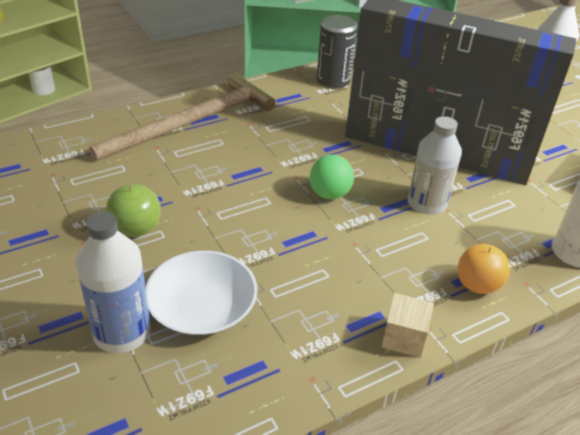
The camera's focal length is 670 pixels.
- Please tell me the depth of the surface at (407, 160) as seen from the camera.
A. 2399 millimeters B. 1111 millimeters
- B
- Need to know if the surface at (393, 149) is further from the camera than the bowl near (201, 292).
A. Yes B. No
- A
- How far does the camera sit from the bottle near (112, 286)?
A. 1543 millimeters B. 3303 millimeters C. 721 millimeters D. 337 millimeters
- C
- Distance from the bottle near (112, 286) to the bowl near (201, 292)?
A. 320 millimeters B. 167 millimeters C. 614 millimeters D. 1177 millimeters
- B
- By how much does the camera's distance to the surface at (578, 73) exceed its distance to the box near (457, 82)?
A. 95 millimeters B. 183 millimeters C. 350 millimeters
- C
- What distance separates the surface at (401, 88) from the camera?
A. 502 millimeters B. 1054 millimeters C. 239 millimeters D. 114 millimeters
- B
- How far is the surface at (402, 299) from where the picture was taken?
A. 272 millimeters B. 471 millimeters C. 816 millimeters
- C
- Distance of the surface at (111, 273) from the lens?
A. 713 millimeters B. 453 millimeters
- A
